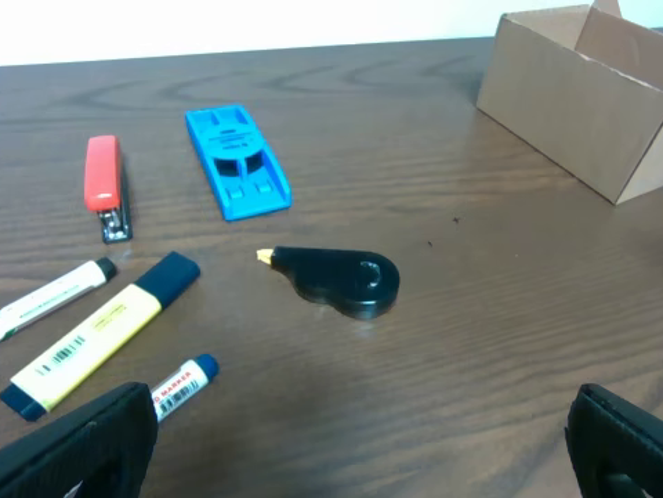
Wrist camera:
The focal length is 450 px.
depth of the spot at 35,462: 6.5 centimeters
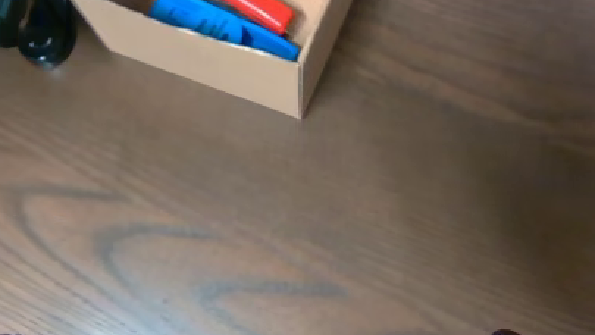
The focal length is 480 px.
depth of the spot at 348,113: 41.8 centimeters
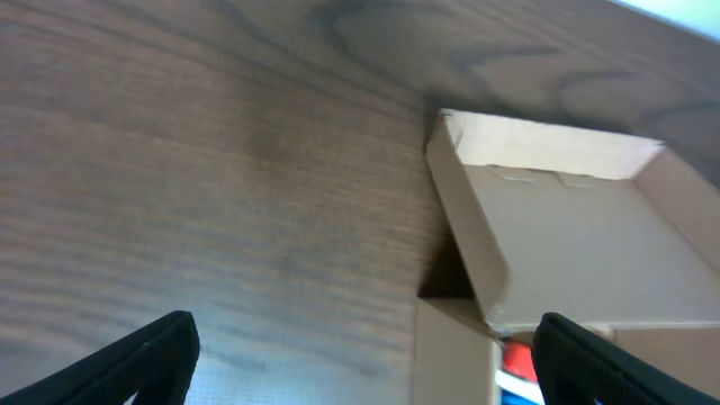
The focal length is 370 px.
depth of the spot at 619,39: 33.7 centimeters
